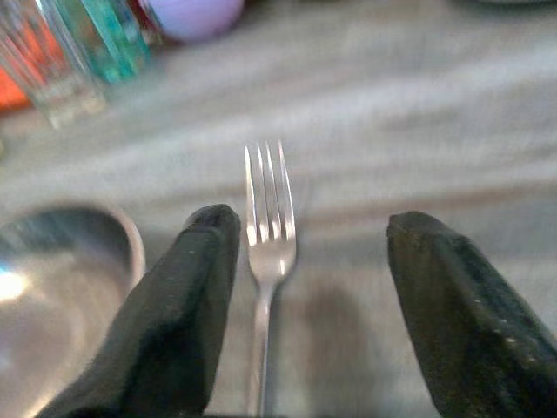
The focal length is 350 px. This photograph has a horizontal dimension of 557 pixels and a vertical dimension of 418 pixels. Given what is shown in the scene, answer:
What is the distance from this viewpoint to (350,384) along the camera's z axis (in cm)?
11.2

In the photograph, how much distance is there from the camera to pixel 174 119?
297mm

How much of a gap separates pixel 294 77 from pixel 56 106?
240mm

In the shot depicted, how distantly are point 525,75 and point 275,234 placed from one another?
0.584 feet

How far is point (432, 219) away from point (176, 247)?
6.4cm

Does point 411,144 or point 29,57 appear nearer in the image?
point 411,144

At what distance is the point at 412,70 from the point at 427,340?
0.22 m

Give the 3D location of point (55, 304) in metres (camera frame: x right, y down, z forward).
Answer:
(-0.104, 0.047, 0.167)

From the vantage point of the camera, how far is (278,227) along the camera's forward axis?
0.17 meters

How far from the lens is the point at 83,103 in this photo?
35.5 centimetres

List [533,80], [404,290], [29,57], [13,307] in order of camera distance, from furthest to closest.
[29,57] → [533,80] → [13,307] → [404,290]

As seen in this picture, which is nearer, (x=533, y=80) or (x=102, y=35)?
(x=533, y=80)

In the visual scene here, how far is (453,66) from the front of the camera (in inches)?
9.34

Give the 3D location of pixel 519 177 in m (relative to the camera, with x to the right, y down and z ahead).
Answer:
(0.107, -0.012, 0.154)

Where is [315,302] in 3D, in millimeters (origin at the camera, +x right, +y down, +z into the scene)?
(15, 38, 136)

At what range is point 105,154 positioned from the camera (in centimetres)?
28.4

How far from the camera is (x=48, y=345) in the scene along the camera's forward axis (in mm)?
155

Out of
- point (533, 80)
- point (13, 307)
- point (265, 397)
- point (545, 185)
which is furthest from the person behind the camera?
point (533, 80)

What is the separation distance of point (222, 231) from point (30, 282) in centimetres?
14.7

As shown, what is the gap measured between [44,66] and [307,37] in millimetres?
251

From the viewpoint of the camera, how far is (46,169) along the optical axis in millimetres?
294

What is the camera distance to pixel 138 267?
136 millimetres

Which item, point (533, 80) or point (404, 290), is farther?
point (533, 80)
